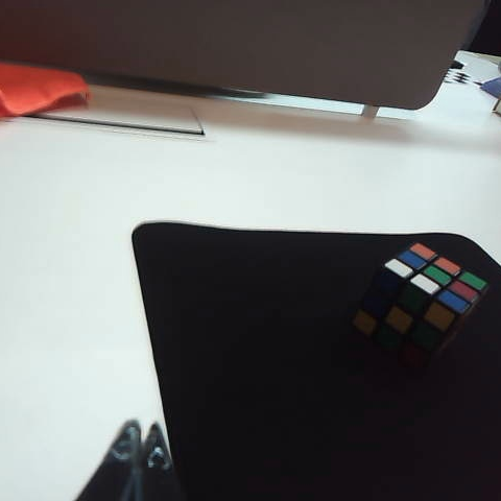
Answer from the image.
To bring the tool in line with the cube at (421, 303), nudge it right.
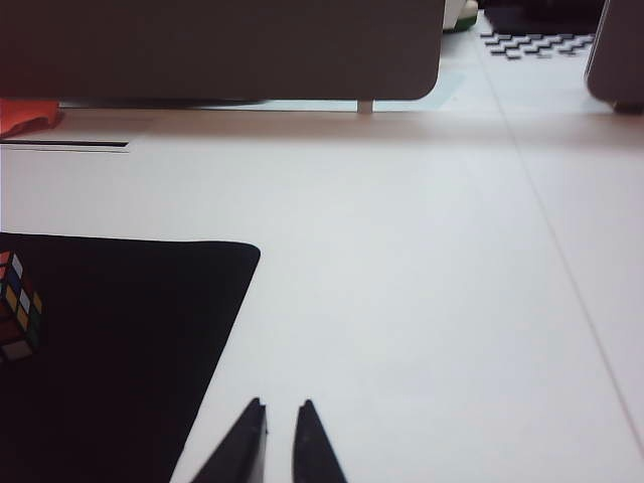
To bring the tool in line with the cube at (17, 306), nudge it left.
